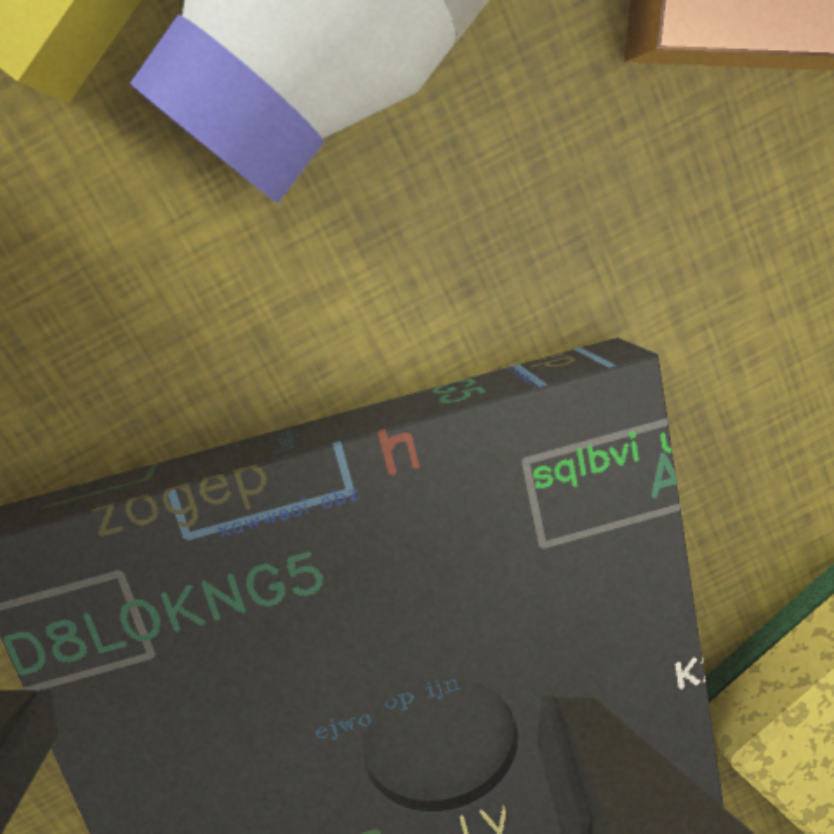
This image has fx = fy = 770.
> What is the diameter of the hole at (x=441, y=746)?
1.4 inches
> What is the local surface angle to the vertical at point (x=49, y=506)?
0 deg
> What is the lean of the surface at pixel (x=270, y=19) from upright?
64 deg
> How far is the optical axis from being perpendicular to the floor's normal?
72 deg
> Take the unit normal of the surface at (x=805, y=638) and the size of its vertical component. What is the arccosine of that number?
90 deg
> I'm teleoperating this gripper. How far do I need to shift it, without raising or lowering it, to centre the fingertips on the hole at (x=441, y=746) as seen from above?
2.5 inches
